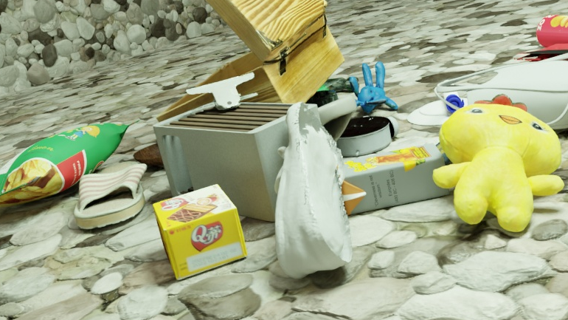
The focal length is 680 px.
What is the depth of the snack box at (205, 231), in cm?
77.3
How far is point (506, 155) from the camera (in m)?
0.696
